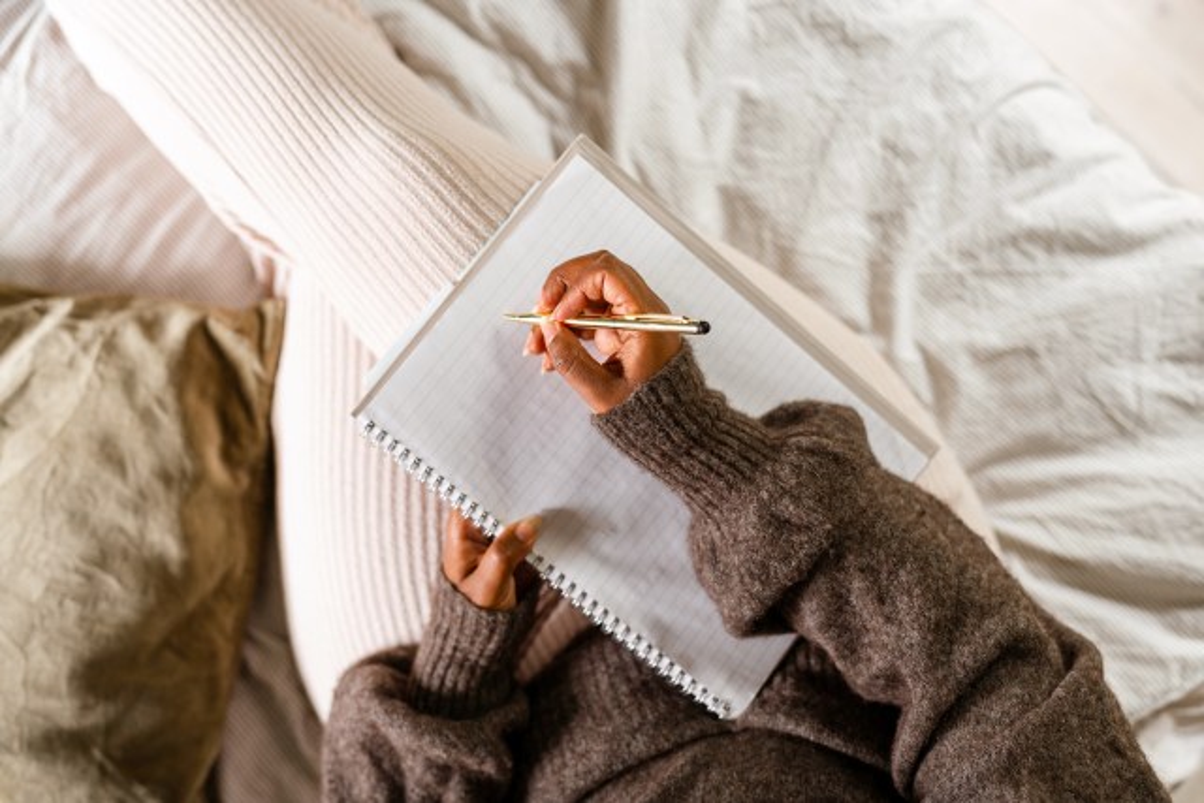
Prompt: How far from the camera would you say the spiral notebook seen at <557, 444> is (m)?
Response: 0.876 meters.

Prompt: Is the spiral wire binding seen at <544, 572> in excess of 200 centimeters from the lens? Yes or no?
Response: No.

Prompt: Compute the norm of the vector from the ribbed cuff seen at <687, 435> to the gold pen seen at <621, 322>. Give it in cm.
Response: 9.6 centimeters.

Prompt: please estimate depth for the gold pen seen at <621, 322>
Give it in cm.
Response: 74.9 centimeters.

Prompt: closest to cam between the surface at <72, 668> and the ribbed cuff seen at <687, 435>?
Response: The ribbed cuff seen at <687, 435>.

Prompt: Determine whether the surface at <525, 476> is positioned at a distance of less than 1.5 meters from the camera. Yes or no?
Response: Yes.

